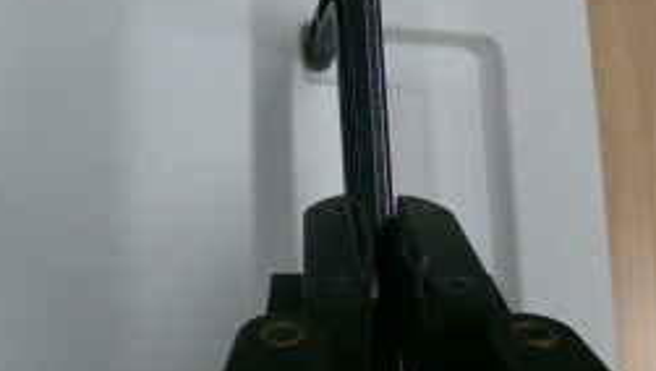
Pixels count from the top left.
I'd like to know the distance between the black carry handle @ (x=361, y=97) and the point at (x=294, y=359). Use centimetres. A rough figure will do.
approx. 6 centimetres
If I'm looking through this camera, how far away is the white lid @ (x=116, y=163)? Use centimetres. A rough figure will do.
approx. 15 centimetres
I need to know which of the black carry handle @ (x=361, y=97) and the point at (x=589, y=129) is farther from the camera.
the point at (x=589, y=129)
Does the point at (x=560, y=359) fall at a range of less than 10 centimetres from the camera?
yep
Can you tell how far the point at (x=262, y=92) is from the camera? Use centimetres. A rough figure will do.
approx. 17 centimetres
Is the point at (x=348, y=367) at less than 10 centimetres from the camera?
yep
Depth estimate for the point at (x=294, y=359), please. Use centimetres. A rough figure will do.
approx. 6 centimetres
